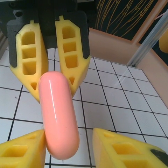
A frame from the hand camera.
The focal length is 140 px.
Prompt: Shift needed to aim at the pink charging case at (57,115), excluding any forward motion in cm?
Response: Left 1 centimeter and up 2 centimeters

